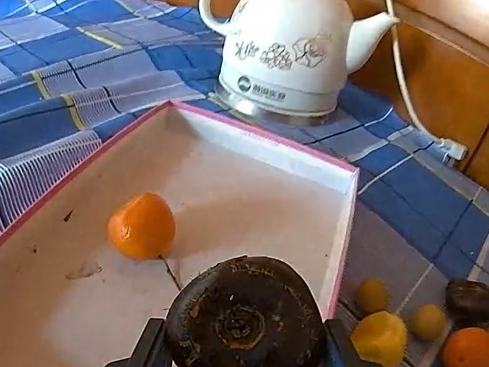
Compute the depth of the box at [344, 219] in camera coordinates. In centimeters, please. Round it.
About 28 centimetres
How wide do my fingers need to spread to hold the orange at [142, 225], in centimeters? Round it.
About 4 centimetres
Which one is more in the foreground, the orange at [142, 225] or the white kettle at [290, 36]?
The orange
